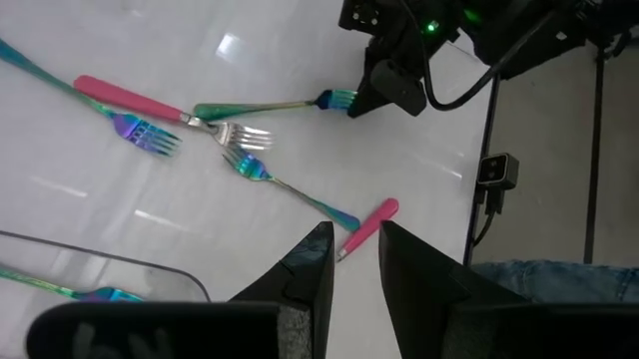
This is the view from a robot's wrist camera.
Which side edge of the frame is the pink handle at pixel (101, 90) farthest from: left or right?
right

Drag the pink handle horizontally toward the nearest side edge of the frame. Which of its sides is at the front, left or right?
left

